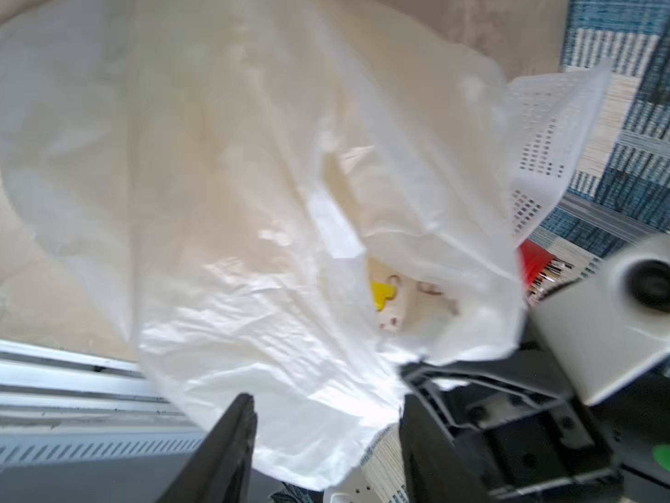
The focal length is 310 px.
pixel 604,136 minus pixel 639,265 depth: 48 cm
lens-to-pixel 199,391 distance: 12 cm
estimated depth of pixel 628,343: 14 cm
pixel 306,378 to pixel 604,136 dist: 78 cm
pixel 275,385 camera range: 13 cm
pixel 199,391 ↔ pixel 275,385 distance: 3 cm
